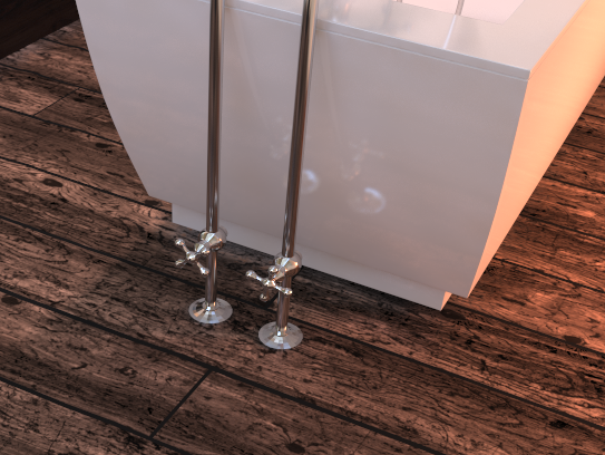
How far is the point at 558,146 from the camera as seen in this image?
236 cm

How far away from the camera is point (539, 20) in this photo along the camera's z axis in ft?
5.15

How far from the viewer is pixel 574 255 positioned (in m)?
2.22

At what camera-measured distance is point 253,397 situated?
1781 millimetres

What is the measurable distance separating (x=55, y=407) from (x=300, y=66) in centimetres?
74

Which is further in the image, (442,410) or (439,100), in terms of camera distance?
(442,410)

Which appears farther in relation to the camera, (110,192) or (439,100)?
(110,192)

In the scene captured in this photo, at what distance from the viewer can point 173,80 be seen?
1.76 metres

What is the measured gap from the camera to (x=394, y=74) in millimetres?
1521

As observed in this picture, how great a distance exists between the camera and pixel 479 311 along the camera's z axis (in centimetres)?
203

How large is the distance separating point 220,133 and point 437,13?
0.41 meters

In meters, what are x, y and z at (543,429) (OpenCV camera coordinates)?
(0.43, 0.36, 1.76)

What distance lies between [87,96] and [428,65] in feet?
4.77

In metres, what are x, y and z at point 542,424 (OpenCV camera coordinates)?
(0.43, 0.36, 1.77)

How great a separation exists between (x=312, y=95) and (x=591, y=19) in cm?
57

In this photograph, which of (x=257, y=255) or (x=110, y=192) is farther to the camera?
(x=110, y=192)

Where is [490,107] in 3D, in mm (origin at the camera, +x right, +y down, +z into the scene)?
(282, -179, 1484)

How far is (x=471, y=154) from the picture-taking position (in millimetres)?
1569

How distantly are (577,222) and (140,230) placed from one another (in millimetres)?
1021

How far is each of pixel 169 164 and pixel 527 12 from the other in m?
0.77

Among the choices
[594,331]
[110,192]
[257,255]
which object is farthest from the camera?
[110,192]

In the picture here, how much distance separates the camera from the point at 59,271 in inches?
80.5

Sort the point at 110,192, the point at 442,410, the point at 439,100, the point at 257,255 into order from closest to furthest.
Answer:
1. the point at 439,100
2. the point at 442,410
3. the point at 257,255
4. the point at 110,192
